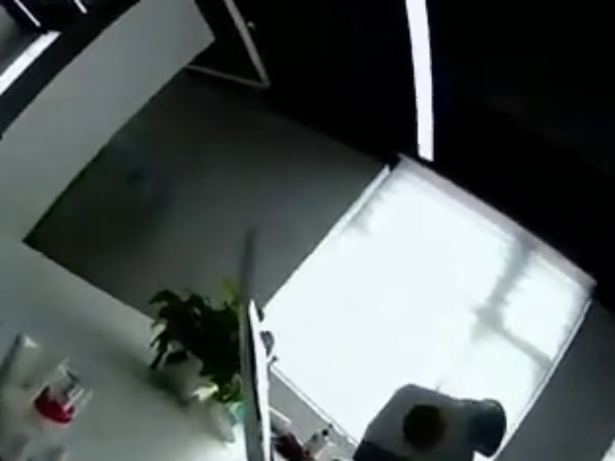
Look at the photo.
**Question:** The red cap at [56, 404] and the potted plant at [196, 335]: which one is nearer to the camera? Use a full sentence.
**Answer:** Comparing the red cap at [56, 404] with the potted plant at [196, 335], the nearer to the camera is the red cap.

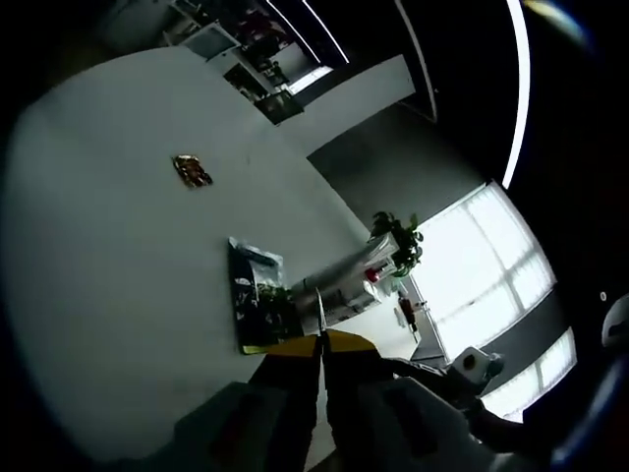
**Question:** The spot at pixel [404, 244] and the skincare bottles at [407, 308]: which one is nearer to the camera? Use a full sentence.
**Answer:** Comparing the spot at pixel [404, 244] with the skincare bottles at [407, 308], the nearer to the camera is the spot at pixel [404, 244].

